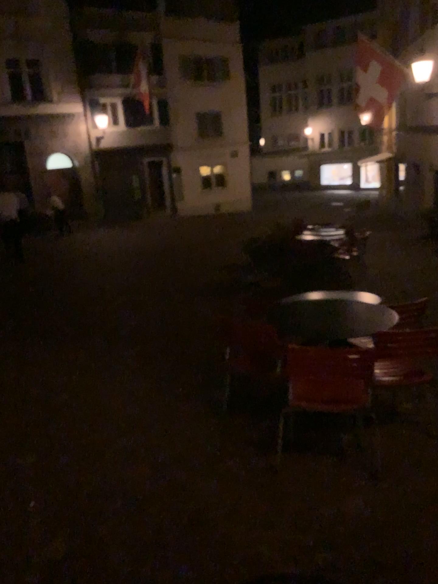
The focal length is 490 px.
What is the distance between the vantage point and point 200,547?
7.09 ft

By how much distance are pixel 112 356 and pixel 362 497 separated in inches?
110

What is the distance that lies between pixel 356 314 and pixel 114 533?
1.77 m

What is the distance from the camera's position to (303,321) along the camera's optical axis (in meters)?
3.06

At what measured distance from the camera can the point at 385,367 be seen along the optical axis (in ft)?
9.56

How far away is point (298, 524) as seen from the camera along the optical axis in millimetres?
2281

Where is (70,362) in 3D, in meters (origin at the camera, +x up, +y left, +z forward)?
(-0.70, 1.35, 4.50)

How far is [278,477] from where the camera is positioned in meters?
2.66

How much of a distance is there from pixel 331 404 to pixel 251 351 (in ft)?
1.95

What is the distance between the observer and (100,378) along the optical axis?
4.12 meters

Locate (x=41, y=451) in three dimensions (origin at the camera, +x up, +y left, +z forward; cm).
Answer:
(-101, 108, 300)

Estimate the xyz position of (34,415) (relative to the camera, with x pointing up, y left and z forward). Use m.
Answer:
(-0.92, 1.30, 3.49)

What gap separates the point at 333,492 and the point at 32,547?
146 centimetres

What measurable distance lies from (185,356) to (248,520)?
2373 millimetres

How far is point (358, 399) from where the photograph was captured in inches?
106

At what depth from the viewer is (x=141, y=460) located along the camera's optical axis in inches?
113

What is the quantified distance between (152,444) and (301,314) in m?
1.22

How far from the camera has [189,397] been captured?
12.3ft
